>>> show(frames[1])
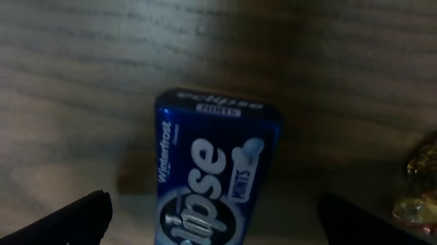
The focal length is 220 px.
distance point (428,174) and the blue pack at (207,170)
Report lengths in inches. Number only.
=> 3.3
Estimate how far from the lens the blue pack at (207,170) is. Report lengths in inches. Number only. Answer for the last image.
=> 3.0
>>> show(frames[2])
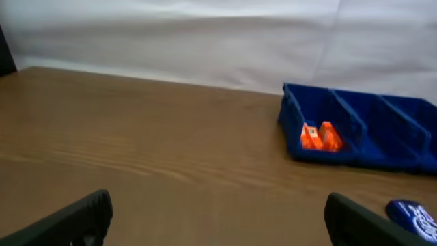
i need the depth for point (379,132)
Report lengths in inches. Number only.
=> 16.9
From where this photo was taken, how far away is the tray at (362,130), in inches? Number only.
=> 13.3
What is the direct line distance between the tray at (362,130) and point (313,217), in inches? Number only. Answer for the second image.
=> 6.2
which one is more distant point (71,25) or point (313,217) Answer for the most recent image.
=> point (71,25)
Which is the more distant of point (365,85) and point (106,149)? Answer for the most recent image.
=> point (365,85)
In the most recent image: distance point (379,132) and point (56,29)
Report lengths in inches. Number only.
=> 30.8
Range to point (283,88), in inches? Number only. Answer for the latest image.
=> 17.4
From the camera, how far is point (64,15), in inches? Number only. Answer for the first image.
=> 3.1
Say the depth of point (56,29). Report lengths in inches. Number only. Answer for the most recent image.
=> 22.0
